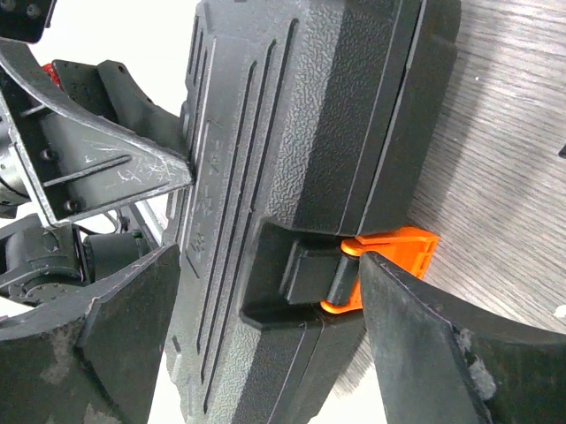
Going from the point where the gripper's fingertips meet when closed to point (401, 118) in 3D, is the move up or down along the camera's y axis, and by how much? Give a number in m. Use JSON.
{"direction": "up", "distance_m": 0.049}

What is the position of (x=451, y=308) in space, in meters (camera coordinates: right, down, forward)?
(0.039, 0.022, 0.088)

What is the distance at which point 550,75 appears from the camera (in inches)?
5.54

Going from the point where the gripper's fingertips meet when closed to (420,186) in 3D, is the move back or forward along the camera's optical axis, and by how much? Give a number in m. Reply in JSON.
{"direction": "forward", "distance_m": 0.033}

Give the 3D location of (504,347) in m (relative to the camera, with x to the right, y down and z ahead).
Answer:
(0.033, 0.020, 0.057)

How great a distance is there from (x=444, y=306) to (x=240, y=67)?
11.4 centimetres

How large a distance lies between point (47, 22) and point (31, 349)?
0.265m

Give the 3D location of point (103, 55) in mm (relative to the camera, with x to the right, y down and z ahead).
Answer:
(-272, -238, 571)

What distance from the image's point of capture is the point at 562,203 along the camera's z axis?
13.9 centimetres

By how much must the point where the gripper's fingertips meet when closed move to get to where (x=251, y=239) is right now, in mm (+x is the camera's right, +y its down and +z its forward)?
(-6, -7, -4)

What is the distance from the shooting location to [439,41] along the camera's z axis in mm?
127

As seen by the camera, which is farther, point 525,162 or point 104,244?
point 104,244

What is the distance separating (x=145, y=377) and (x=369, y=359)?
136 millimetres

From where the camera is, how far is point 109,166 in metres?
0.203

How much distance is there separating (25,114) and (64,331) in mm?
171

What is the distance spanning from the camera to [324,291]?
154mm

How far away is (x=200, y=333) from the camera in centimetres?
19.0

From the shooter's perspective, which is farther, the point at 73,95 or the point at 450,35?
the point at 73,95

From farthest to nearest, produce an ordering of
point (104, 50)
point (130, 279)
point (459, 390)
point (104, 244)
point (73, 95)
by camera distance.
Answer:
point (104, 50) → point (104, 244) → point (73, 95) → point (130, 279) → point (459, 390)

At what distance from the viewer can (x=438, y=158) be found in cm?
17.5

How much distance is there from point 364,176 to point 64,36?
0.578 metres

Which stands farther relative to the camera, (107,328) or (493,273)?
(493,273)

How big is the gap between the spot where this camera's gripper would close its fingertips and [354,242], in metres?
0.034

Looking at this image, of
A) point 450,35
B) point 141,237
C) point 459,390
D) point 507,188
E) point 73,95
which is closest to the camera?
point 459,390

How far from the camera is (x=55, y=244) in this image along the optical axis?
14.55 inches

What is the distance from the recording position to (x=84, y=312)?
0.082 meters

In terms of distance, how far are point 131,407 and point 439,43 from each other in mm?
146
